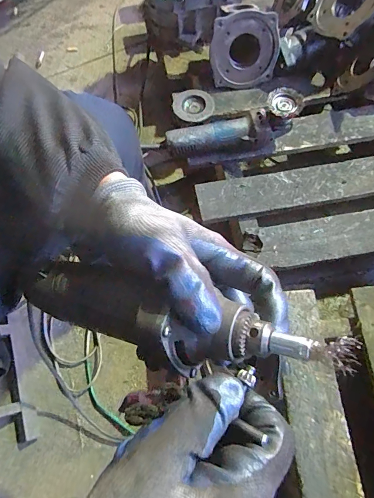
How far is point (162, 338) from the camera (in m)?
0.226
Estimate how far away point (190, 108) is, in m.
0.810
